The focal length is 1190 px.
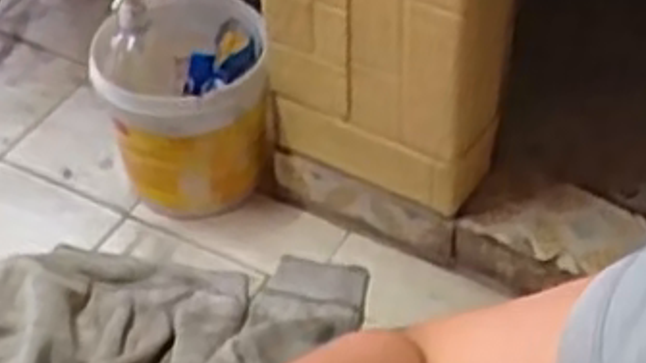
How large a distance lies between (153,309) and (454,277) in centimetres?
31.7

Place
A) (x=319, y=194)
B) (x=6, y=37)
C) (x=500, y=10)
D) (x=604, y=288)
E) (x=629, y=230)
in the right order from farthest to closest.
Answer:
(x=6, y=37)
(x=319, y=194)
(x=629, y=230)
(x=500, y=10)
(x=604, y=288)

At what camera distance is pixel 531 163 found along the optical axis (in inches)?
52.21

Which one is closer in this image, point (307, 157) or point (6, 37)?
point (307, 157)

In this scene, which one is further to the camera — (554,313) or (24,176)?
(24,176)

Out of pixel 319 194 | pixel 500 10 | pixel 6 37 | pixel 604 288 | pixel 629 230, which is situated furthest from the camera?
pixel 6 37

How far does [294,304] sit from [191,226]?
0.174 metres

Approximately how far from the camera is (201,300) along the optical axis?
1241 mm

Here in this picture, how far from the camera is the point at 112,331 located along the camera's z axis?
1.234 meters

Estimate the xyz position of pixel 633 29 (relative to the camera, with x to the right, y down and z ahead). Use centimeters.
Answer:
(41.4, -20.2, 157.4)

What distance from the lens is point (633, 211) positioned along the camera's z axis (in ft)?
4.014

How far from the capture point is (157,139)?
1.259 meters

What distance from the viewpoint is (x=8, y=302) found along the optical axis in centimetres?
120.1

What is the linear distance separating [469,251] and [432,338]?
82.5cm

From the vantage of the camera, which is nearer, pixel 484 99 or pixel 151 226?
pixel 484 99

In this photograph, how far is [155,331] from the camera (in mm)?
1240

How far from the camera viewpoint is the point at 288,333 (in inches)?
47.02

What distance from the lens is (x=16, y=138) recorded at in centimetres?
145.6

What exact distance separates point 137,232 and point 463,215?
375 mm

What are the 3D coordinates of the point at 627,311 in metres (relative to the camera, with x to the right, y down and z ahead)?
(0.084, 0.036, 0.329)

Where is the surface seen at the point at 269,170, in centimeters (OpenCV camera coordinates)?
(-6.2, -1.2, 135.6)

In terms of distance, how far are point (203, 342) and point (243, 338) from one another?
0.057 m

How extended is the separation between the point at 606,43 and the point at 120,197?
2.138 feet
